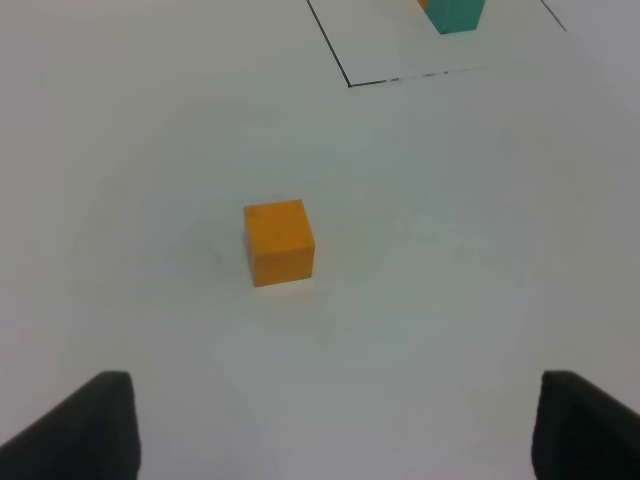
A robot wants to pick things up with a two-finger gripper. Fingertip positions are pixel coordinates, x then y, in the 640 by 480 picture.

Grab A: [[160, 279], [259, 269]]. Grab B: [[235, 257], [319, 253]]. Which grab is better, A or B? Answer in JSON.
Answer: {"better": "B", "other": "finger_hits_object"}

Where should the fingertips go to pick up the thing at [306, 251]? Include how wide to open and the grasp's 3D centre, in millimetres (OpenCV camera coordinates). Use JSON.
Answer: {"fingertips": [[232, 258], [322, 246]], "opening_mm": 62, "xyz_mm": [-32, 6, 413]}

